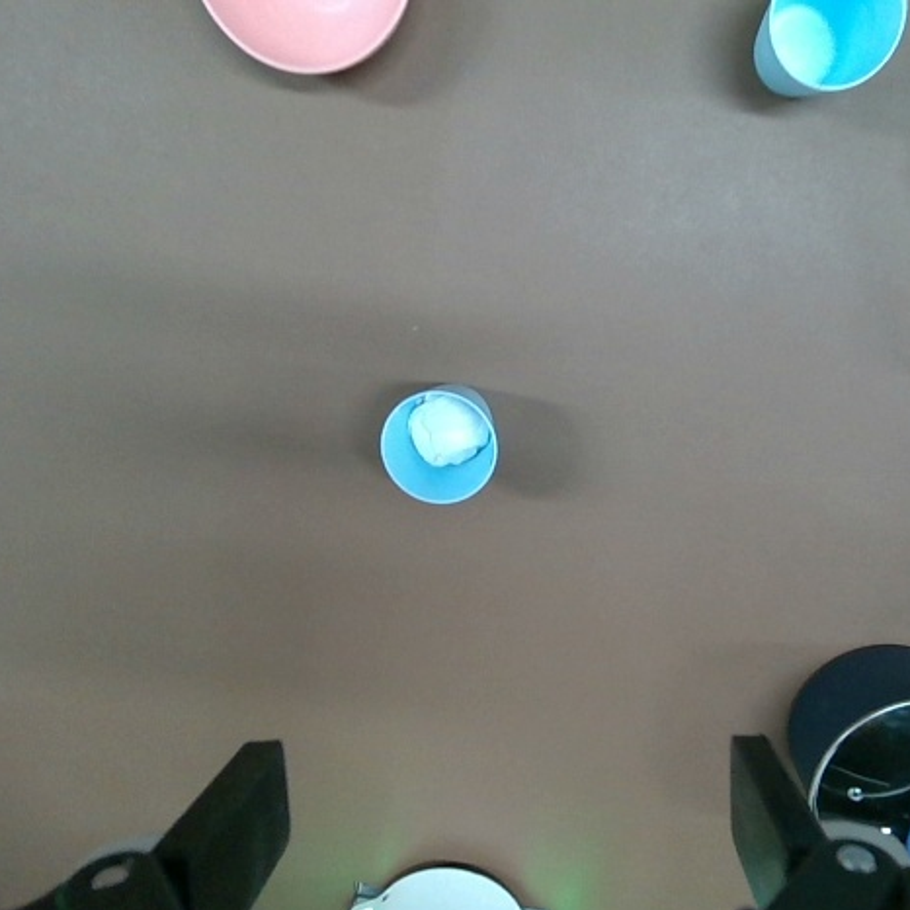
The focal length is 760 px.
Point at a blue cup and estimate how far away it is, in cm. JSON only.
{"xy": [428, 483], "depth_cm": 53.7}
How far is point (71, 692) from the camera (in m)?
0.658
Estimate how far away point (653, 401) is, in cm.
57.2
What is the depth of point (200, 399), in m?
0.577
